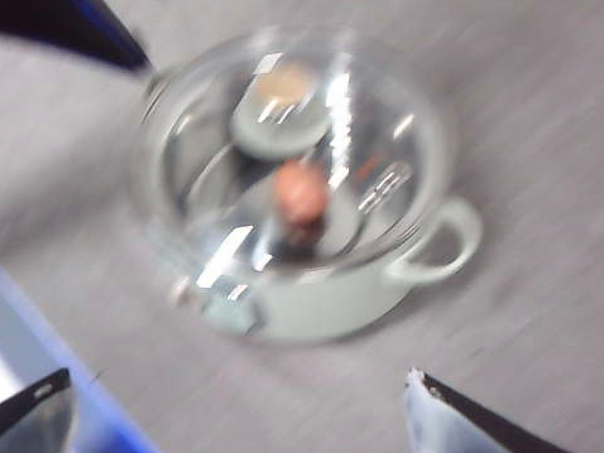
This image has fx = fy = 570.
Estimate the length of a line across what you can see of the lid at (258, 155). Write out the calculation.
Real size ≈ 24.2 cm
Edge pixels: (134, 175), (443, 126)
Apparent size = √((443 - 134)² + (175 - 126)²) = 313 px
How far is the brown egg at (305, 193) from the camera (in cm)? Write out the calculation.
Real size ≈ 4.7 cm
Edge pixels: (273, 193), (327, 193)
Apparent size = 327 - 273 = 54 px
Depth = focal length · real size / apparent size = 570 · 4.7 / 54 = 49.6 cm
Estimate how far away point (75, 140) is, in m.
0.65
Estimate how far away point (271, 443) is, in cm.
46.5
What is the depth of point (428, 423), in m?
0.12
